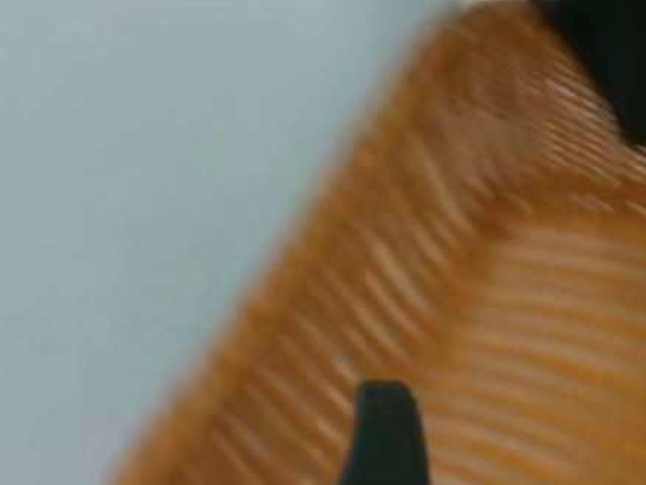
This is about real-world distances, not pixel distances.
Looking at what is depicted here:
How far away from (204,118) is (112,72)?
0.305 feet

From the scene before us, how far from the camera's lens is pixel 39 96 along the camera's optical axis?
613 mm

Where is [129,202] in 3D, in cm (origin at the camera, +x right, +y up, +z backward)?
(-14.5, 3.0, -67.1)

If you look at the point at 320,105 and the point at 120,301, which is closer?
the point at 120,301

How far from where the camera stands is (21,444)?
605mm

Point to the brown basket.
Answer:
(536,311)

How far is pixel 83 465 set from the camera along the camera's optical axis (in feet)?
2.111

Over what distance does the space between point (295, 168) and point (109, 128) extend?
0.666ft

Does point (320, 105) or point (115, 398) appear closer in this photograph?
point (115, 398)

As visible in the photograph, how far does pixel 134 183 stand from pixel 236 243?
117 millimetres

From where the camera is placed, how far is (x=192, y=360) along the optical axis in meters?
0.719

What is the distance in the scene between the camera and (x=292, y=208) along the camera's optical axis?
79.9cm

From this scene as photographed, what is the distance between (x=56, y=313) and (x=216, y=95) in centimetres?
22.6

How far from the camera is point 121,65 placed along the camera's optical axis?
663 millimetres

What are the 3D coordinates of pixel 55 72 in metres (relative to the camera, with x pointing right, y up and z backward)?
(-0.185, 0.118, -0.621)

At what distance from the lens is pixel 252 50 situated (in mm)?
766

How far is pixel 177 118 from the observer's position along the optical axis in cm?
70.5
